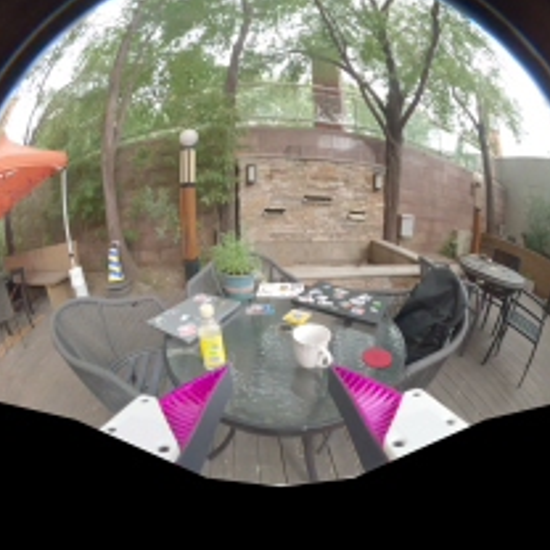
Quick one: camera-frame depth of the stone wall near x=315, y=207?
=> 3.66 m
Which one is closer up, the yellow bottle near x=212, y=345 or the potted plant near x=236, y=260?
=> the yellow bottle
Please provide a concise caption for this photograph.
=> A two-fingered gripper faces a round glass table set with assorted items on an outdoor patio.
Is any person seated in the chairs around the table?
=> No, nobody is seated there.
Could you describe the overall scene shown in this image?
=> The image shows an outdoor patio with wooden decking, where a round glass table surrounded by dark chairs holds a mug, a bottle, a potted plant and several flat items. Behind it are a stone-faced wall and tall leafy trees, with part of an orange canopy visible on the left. Two gripper fingers with bright pink inner surfaces extend into the foreground.
